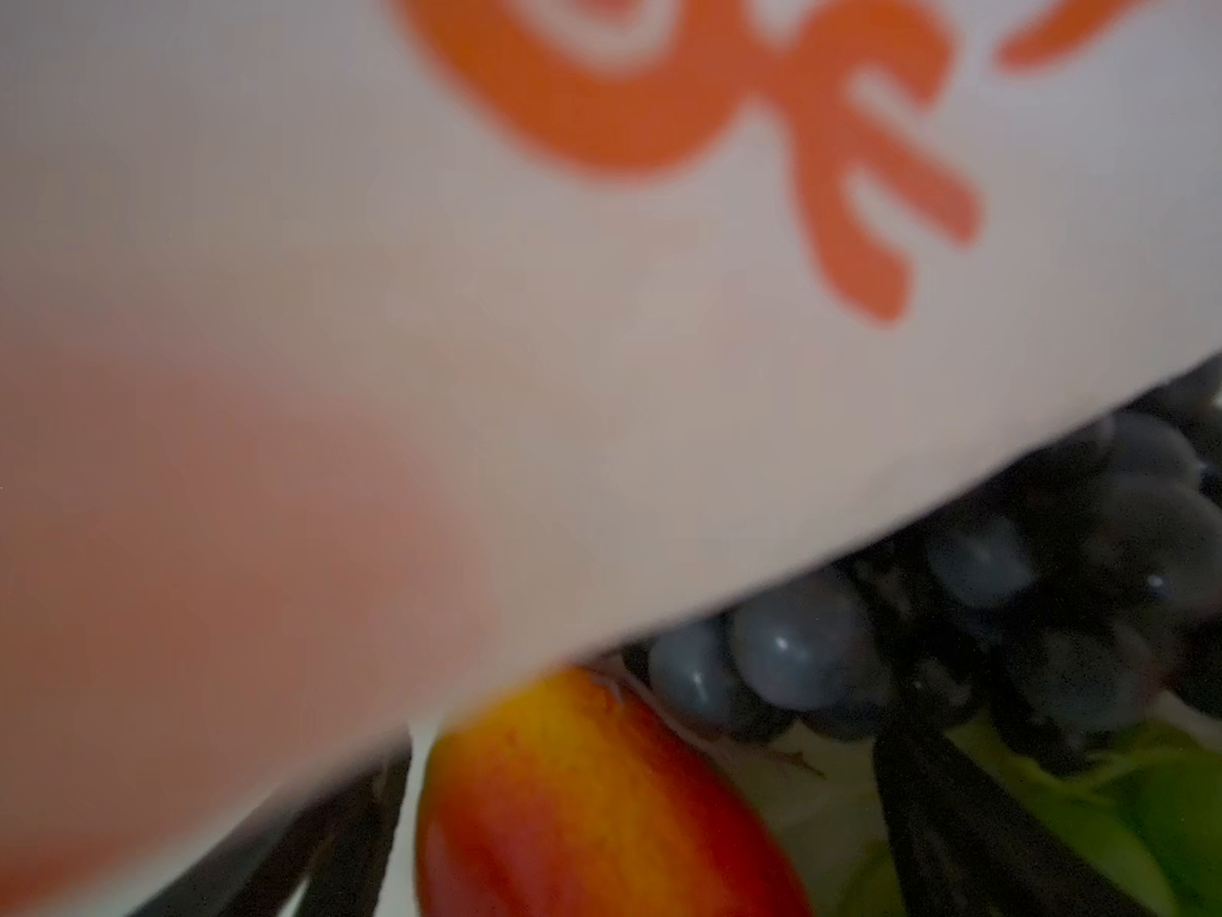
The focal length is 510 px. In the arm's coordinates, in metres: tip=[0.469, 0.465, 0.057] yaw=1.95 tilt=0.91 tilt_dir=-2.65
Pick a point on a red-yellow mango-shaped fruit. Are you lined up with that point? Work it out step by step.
Red-yellow mango-shaped fruit: at (590, 818)
Where the gripper would land, going straight down: (646, 741)
Gap right in the picture ≈ -0.005 m
Gap up in the picture ≈ -0.008 m
Picture right, in the arm's axes = (cos(yaw), sin(yaw)) = (cos(1.95), sin(1.95)) = (-0.370, 0.929)
Picture up, in the arm's axes = (-sin(yaw), cos(yaw)) = (-0.929, -0.370)
Move = gap right · picture right + gap up · picture up = -0.005 · (-0.370, 0.929) + (-0.008) · (-0.929, -0.370) = (0.009, -0.002) m
Target = tip + move = (0.469, 0.465) + (0.009, -0.002) = (0.478, 0.463) m
Length of the move = √(0.009² + (-0.002)²) = 0.009 m
Lined up (within 0.02 m)? 0.009 < 0.02, so yes
